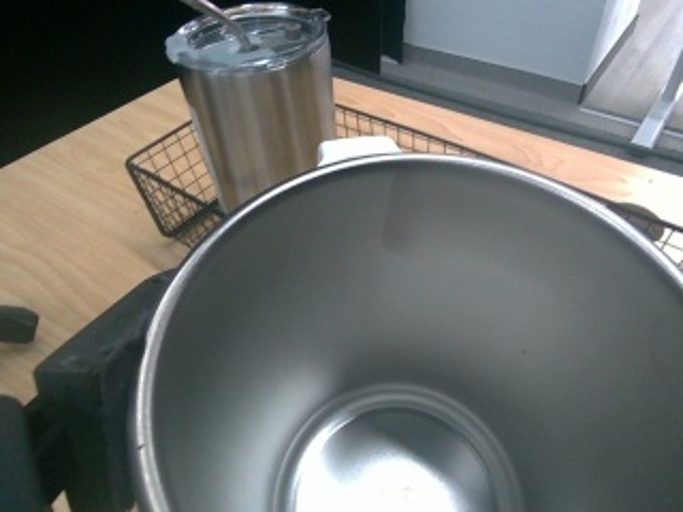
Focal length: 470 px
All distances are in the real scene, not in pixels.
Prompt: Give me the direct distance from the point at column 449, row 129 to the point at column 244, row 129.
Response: about 28 cm

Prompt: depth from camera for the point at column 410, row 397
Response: about 10 cm

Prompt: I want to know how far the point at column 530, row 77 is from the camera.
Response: about 176 cm

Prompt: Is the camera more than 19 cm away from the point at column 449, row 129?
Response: yes

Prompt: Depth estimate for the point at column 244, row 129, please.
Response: about 26 cm

